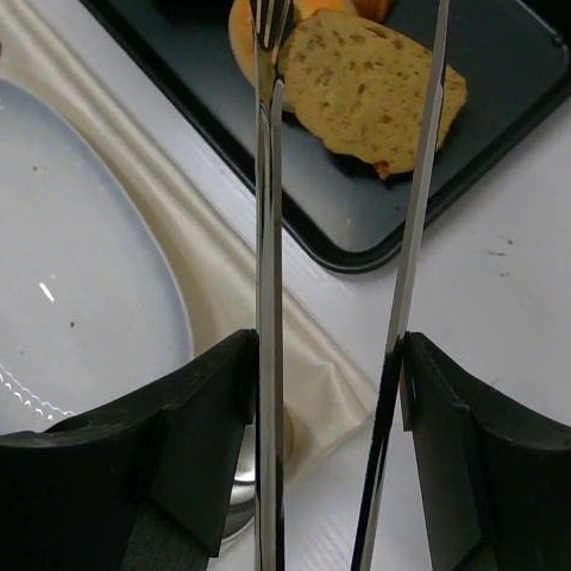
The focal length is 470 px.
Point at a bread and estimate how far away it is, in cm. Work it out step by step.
Pixel: (356, 74)
Edges: (285, 82), (423, 105)
Span in the image = √((423 − 285)² + (105 − 82)²) = 140 px
Real span ≈ 8.3 cm
Distance from the camera = focal length × real span / span in the image = 470 × 8.3 / 140 = 27.9 cm
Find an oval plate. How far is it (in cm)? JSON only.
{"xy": [73, 320], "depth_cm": 32.6}
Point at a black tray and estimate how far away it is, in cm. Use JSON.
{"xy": [522, 54], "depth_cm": 31.4}
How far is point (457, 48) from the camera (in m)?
0.32
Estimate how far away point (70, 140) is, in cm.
32.5
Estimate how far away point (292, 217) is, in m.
0.31
